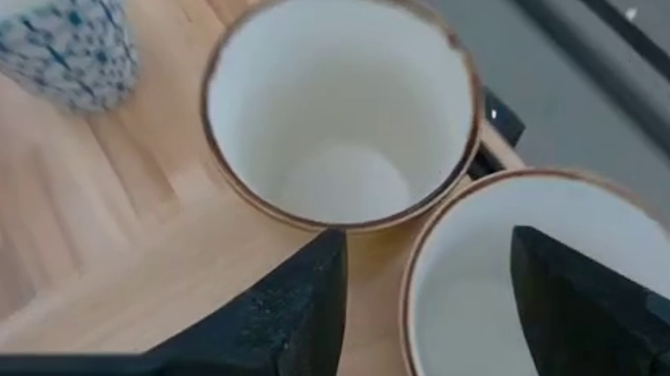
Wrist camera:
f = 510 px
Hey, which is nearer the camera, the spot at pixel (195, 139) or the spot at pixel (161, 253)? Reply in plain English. That's the spot at pixel (161, 253).
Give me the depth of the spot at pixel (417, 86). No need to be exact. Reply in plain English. 18 centimetres, roughly.
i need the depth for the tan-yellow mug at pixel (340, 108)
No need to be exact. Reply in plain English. Estimated at 19 centimetres.
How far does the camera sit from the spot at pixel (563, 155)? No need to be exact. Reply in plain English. Roughly 128 centimetres from the viewpoint.
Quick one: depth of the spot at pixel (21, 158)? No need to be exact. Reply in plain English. I'd estimate 35 centimetres.
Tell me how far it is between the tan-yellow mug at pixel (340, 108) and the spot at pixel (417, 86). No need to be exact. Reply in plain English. It's about 3 centimetres.
